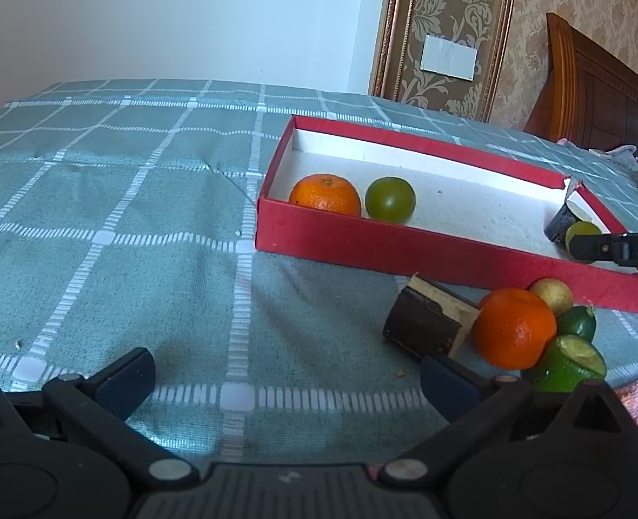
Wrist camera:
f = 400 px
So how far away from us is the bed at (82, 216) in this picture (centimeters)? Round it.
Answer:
23 cm.
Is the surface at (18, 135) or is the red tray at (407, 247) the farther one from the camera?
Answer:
The surface at (18, 135).
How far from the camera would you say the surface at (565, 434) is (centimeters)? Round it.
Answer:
6 cm.
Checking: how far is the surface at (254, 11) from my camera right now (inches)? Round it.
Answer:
29 in.
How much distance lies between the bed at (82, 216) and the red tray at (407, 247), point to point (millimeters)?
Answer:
201 mm.
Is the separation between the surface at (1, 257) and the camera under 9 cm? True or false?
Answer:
False.
